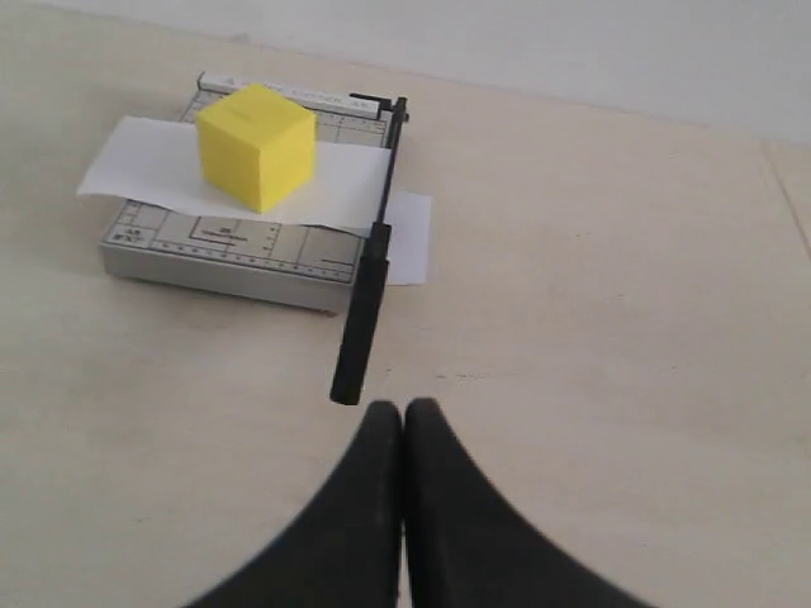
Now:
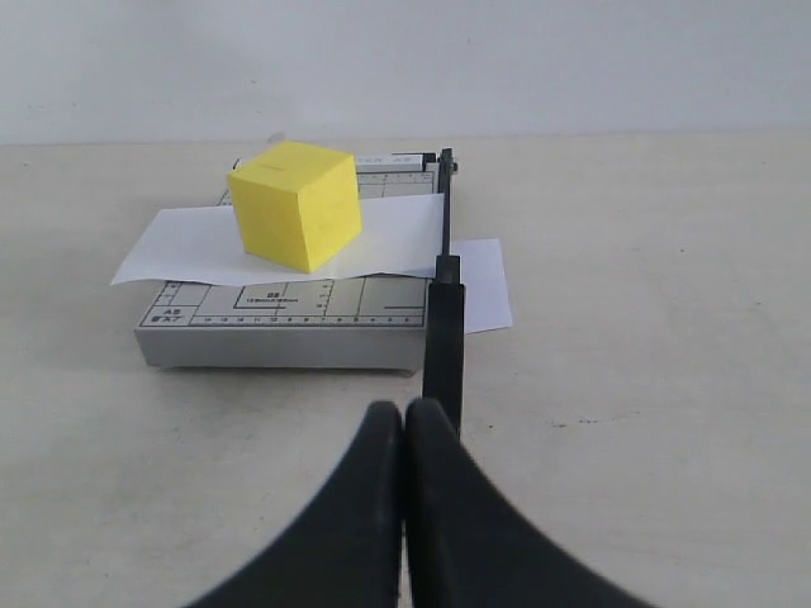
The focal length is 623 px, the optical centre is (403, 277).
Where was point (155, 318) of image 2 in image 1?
[117, 236]
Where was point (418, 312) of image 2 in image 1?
[349, 269]
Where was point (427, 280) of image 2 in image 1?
[361, 239]
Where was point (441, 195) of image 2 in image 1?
[388, 151]
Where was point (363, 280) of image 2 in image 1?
[306, 229]
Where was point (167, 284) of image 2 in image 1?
[129, 202]
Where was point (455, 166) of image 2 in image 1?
[407, 117]
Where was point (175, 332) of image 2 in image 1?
[135, 253]
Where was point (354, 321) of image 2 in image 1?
[293, 268]
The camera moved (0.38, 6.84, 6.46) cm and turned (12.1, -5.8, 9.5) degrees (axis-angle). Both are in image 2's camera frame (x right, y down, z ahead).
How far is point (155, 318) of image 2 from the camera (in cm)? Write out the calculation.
Match in image 1: (117, 236)
Lens distortion: small
Without the rotation = (117, 236) rotated by (-12.1, 5.8, -9.5) degrees = (194, 409)
Parallax in y = 409 - 318 = 91 px
Pixels from centre = 409 - 277 = 132 px
Depth = (focal length * move down - pixels from centre * move ahead) / parallax = (623 * 6.84 - 132 * 6.46) / 91 = (4261.32 - 852.72) / 91 = 3408.6 / 91 = 37.5 cm
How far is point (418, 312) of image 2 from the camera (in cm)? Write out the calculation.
Match in image 1: (349, 269)
Lens distortion: small
Without the rotation = (349, 269) rotated by (-12.1, 5.8, -9.5) degrees = (422, 405)
Parallax in y = 405 - 312 = 93 px
Pixels from centre = 405 - 277 = 128 px
Depth = (focal length * move down - pixels from centre * move ahead) / parallax = (623 * 6.84 - 128 * 6.46) / 93 = (4261.32 - 826.88) / 93 = 3434.44 / 93 = 36.9 cm
